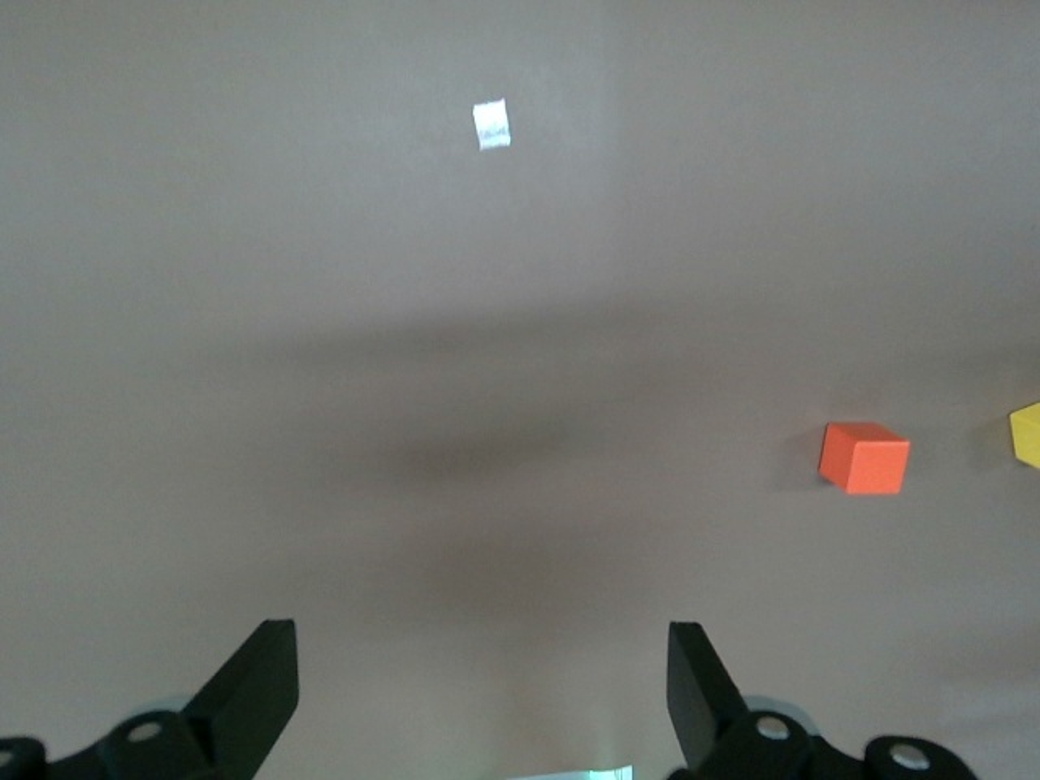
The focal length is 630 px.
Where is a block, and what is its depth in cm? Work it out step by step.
Location: (865, 455)
Edge pixels: (864, 423), (864, 493)
Apparent size = 493 - 423 = 70 px
True size ~ 6.3 cm
Distance from the camera = focal length * true size / apparent size = 630 * 6.3 / 70 = 56.7 cm
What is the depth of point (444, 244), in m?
0.50
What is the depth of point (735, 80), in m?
0.48
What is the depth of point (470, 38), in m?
0.46
